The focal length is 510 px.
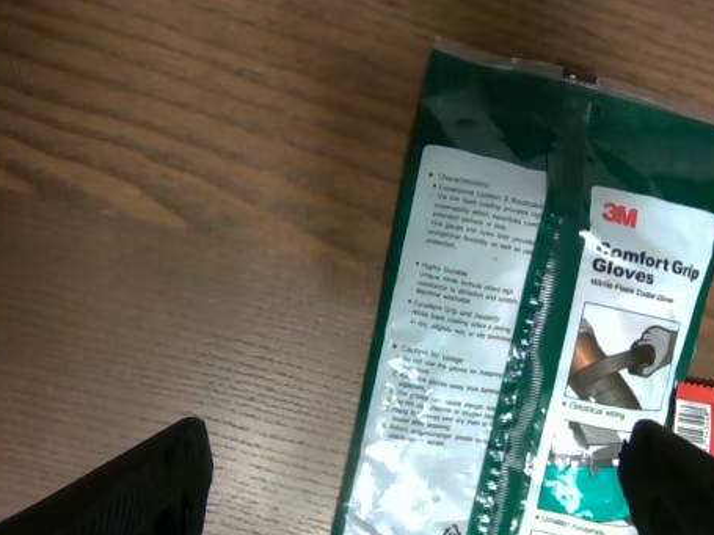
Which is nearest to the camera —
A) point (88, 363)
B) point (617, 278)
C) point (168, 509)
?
point (168, 509)

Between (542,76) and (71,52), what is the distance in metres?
0.185

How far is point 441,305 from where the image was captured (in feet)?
0.651

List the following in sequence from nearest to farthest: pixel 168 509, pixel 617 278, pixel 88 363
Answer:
pixel 168 509
pixel 617 278
pixel 88 363

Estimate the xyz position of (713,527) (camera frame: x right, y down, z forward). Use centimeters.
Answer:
(4.8, 3.5, 6.3)

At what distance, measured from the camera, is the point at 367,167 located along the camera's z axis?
0.207 m

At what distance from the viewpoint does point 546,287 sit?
195 mm

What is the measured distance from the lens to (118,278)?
0.700 feet

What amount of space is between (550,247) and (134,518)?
0.166m

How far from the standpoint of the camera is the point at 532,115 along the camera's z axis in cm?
19.8

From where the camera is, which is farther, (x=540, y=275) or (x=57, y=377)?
(x=57, y=377)

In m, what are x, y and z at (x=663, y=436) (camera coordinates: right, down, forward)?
(0.050, 0.028, 0.078)

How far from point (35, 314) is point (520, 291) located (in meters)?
0.192

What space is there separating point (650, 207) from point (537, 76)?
7.1cm

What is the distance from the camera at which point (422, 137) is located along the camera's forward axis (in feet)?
0.657

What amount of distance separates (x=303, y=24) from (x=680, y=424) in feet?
0.745

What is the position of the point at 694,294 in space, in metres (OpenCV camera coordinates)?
(0.142, 0.011, 0.199)

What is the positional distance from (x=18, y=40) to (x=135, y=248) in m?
0.090

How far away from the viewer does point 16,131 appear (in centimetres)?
21.1

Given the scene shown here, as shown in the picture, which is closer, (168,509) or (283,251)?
(168,509)

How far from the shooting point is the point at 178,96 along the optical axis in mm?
209

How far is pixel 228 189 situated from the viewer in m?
0.210
